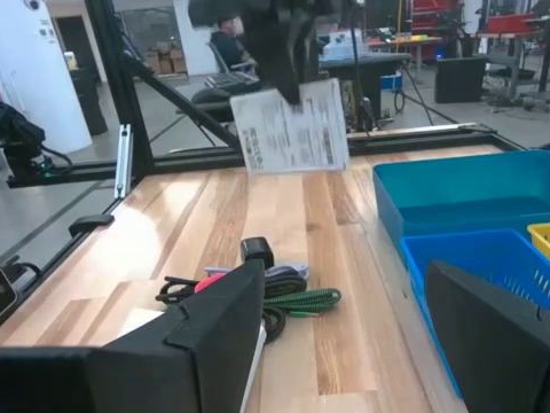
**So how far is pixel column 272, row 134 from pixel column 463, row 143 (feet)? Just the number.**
1.8

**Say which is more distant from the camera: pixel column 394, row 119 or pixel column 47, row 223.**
pixel column 394, row 119

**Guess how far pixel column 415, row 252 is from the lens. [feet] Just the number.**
1.1

